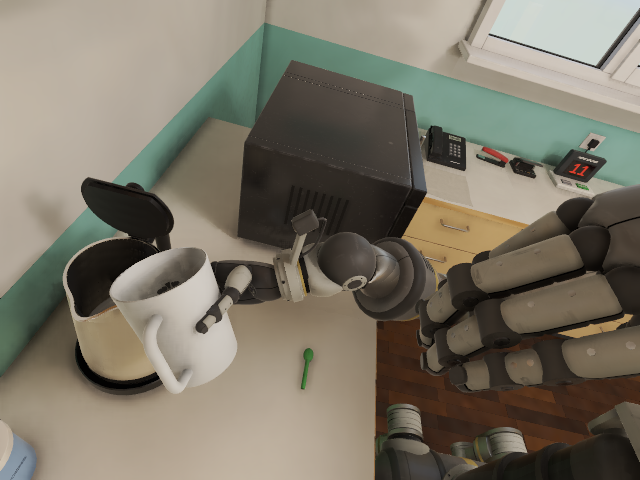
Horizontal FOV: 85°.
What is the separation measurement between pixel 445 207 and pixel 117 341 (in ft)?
4.16

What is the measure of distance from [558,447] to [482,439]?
0.51m

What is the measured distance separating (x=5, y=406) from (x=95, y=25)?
0.59 m

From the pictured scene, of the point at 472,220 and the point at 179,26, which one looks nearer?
the point at 179,26

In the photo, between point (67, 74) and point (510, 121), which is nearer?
point (67, 74)

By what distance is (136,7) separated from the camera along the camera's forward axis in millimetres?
636

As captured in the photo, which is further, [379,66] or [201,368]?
[379,66]

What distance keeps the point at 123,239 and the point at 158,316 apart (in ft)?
0.76

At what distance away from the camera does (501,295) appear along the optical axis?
0.410 ft

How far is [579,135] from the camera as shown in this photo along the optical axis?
1763mm

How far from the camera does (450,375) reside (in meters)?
0.13

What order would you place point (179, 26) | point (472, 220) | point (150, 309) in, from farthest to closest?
point (472, 220), point (179, 26), point (150, 309)

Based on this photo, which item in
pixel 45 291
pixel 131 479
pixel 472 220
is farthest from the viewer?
pixel 472 220

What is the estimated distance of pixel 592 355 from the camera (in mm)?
100

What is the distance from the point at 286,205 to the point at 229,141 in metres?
0.49

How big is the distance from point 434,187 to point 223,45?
95.5cm

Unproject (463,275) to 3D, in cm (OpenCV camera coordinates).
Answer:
(5.4, 1.3, 13.1)

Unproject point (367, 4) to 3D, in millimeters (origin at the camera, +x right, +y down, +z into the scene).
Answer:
(204, -1010, 1494)

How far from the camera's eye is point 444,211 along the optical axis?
1457 millimetres

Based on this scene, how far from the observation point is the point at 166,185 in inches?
35.44

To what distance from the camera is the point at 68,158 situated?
0.56 metres

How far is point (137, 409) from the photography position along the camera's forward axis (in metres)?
0.55

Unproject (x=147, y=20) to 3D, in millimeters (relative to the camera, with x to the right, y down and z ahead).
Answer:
(-337, -429, 680)
